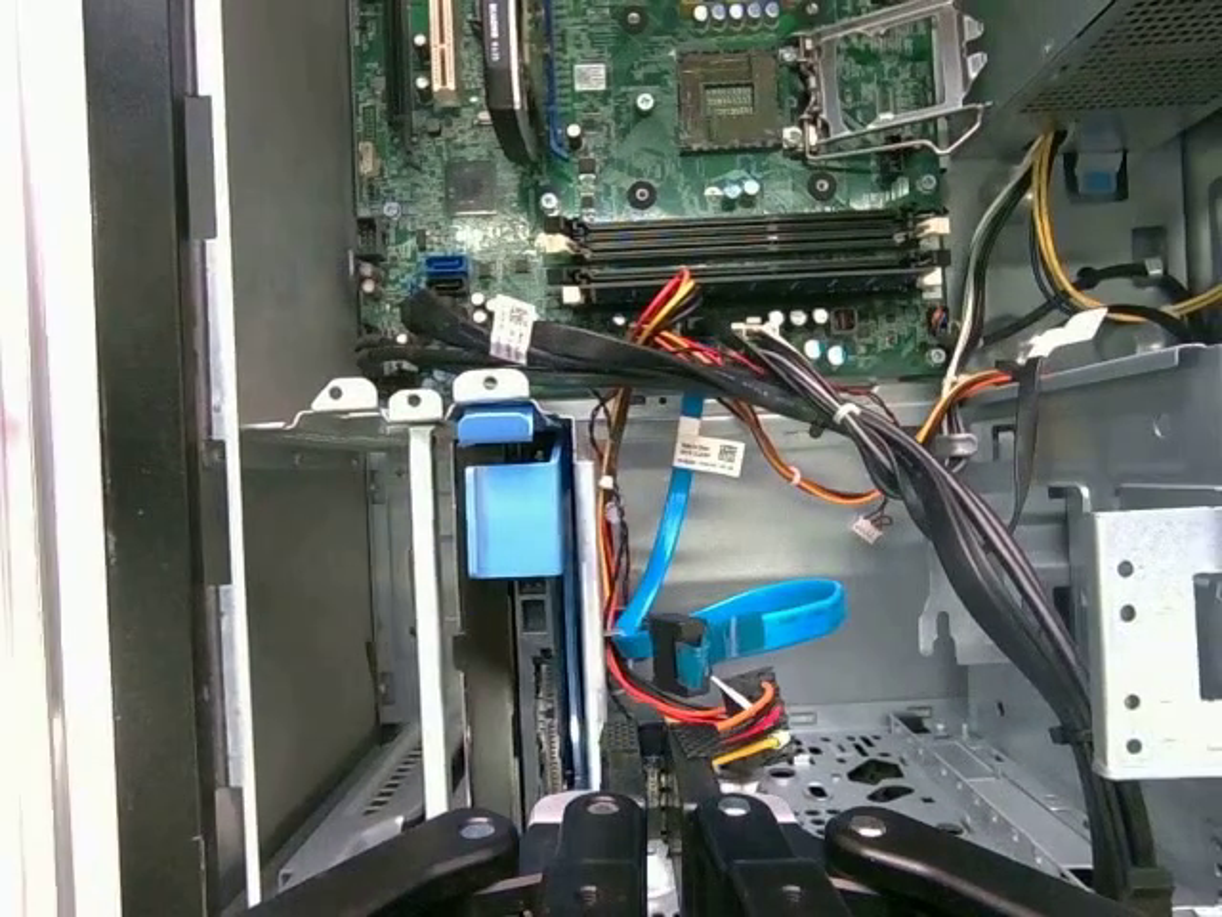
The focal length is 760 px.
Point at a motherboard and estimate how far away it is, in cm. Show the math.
Position in the image: (764, 117)
Edge pixels: (358, 189), (942, 189)
Apparent span = 942 − 358 = 584 px
Real span ≈ 24.3 cm
Distance = focal length × real span / apparent span = 760 × 24.3 / 584 = 31.6 cm
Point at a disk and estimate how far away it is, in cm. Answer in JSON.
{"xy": [516, 516], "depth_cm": 17.5}
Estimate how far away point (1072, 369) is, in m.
0.234
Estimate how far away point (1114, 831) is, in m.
0.187
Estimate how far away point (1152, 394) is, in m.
0.195
